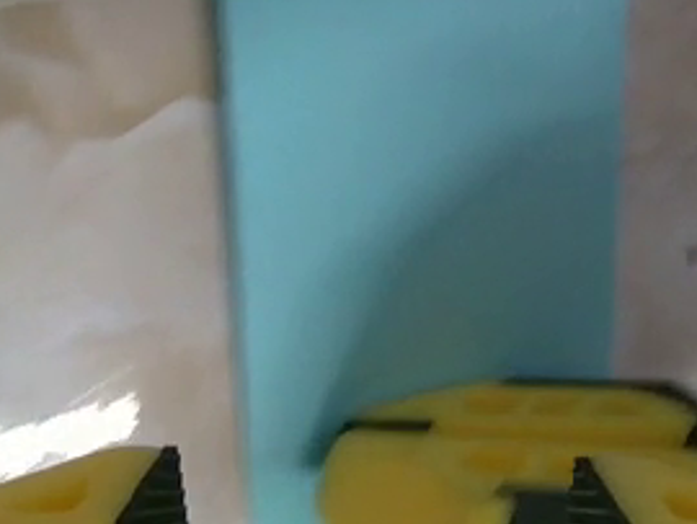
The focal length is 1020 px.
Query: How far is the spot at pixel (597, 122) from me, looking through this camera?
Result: 20.8 cm
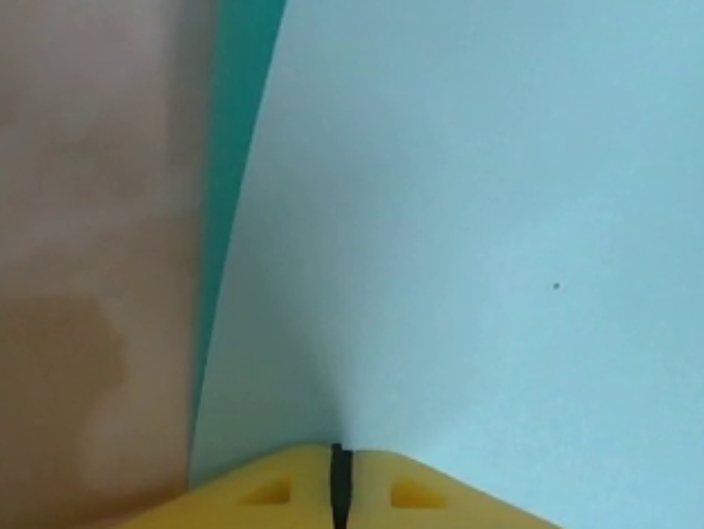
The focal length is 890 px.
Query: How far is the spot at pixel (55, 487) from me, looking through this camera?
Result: 7.8 cm
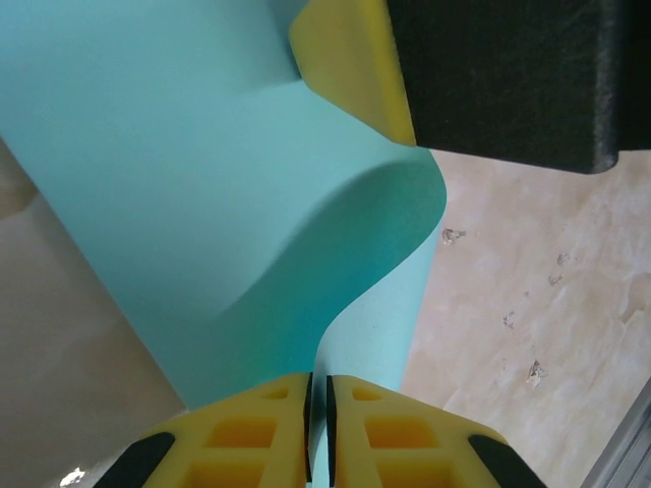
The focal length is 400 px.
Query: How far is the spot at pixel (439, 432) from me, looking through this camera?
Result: 6.5 cm
